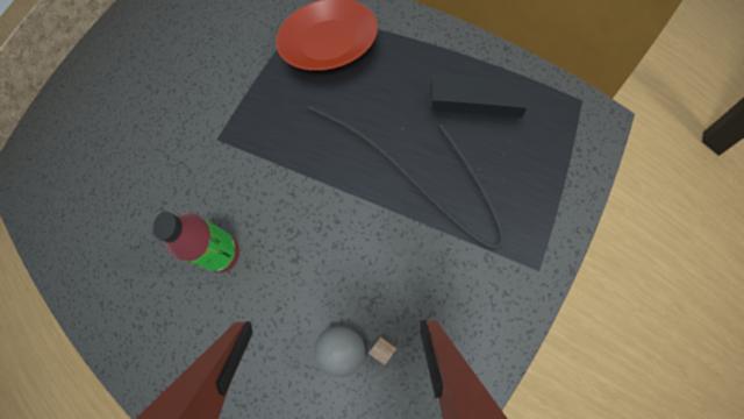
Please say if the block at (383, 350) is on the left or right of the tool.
Right.
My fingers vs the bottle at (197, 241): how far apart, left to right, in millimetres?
Left: 167 millimetres.
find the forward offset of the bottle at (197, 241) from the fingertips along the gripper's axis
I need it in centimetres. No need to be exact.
22 centimetres.
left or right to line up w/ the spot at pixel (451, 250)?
Right.
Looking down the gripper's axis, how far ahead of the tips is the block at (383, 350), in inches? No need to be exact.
8 inches.
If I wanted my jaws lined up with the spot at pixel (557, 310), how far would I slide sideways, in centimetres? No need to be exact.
Right: 24 centimetres.
